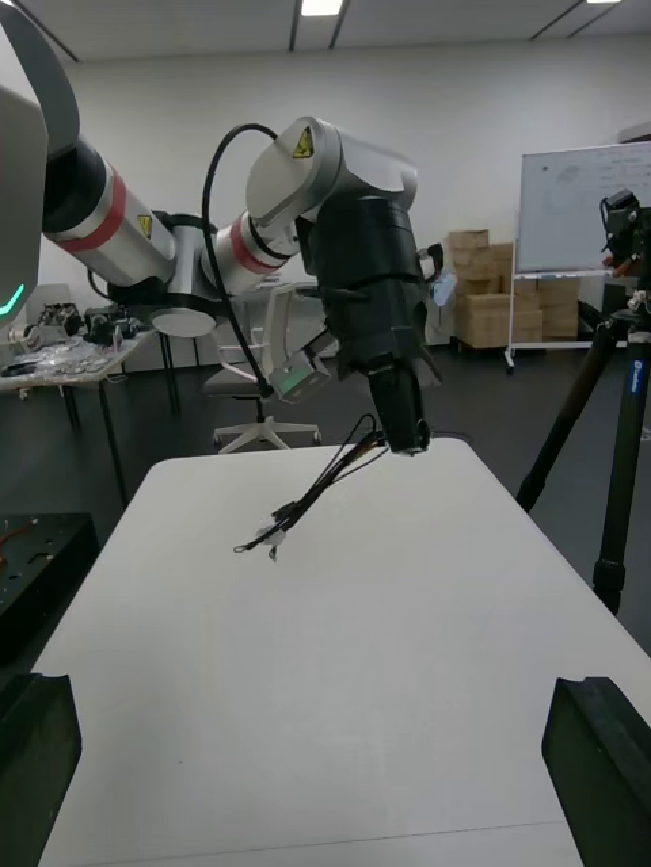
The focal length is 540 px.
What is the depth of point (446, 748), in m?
0.509
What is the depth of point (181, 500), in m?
1.059
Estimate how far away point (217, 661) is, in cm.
63.9
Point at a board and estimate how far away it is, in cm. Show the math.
Position in the image: (559, 206)
Edges: (583, 149), (583, 271)
Span in pixels = 271 − 149 = 122 px
Real span ≈ 94.6 cm
Distance = focal length × real span ÷ span in pixels = 540 × 94.6 ÷ 122 = 418.7 cm
